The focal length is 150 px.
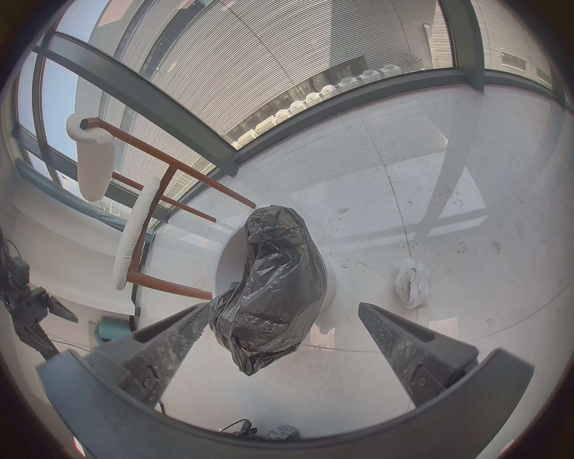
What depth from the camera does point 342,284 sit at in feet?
1.297

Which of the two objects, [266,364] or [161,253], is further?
[161,253]

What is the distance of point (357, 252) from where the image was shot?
1.336 ft

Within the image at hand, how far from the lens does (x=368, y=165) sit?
0.483 metres

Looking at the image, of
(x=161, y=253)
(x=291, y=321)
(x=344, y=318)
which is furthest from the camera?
(x=161, y=253)

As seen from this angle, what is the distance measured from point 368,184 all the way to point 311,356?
1.794 feet

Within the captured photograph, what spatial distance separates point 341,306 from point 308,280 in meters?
0.226

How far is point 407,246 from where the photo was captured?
13.24 inches

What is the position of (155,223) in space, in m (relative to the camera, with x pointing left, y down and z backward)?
(2.114, -0.123, -2.035)

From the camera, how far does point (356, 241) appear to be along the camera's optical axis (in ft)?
1.374

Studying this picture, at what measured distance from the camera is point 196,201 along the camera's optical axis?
124.2 cm

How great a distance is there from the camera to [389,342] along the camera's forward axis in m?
0.059

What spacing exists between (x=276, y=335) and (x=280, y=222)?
0.169 meters

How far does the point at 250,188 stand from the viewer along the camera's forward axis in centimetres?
80.7

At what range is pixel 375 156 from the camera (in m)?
0.478

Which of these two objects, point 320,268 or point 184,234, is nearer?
point 320,268

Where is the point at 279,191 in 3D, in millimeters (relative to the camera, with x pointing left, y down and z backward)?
(29, -172, -670)

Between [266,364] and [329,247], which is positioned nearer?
[266,364]

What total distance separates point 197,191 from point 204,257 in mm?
755

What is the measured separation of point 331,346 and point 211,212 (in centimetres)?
99.1

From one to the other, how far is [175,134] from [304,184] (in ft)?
2.488

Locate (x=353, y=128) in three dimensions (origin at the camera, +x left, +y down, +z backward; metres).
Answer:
(-0.298, -0.454, -0.576)

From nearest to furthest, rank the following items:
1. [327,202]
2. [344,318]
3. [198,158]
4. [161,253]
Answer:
[344,318] < [327,202] < [198,158] < [161,253]
